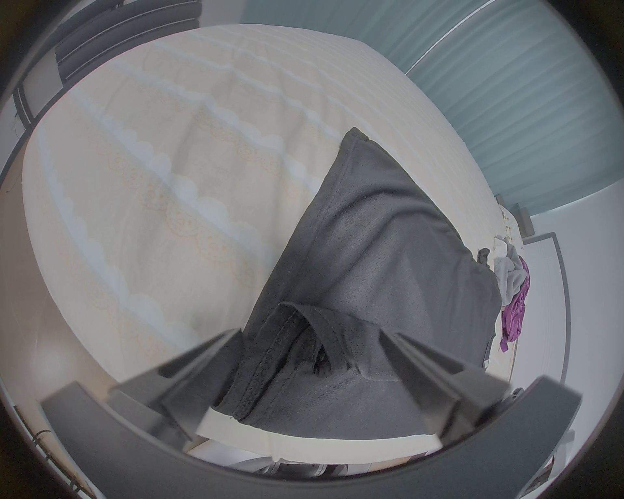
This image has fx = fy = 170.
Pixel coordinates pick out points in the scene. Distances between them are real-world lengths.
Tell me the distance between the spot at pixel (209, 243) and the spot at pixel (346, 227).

104 millimetres

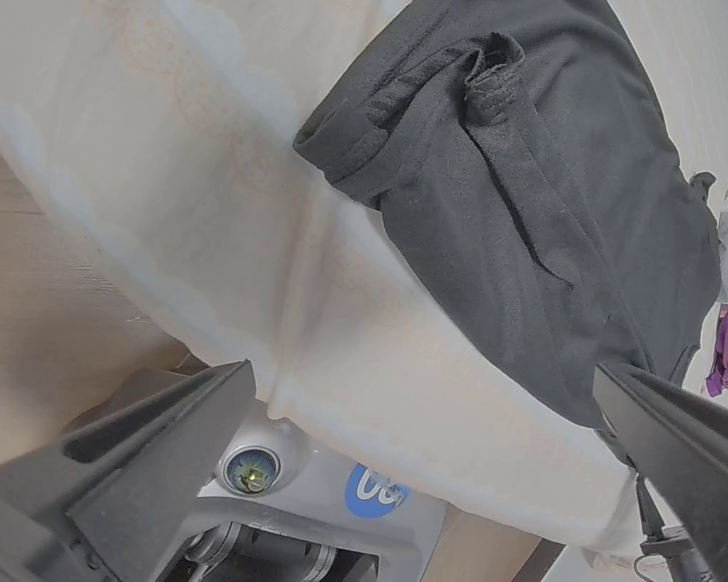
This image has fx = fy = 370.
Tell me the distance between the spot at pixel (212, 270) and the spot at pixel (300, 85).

75 millimetres

